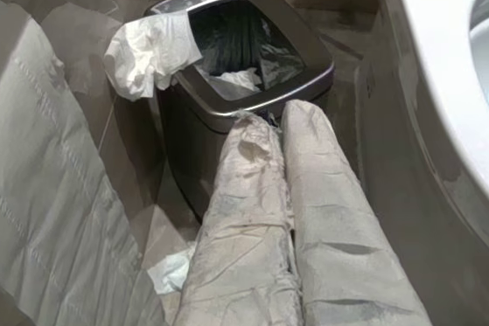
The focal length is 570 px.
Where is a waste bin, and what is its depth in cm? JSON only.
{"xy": [263, 67], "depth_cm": 80.2}
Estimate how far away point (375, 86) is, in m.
0.875
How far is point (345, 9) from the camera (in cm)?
118.0
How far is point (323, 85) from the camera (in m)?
0.664
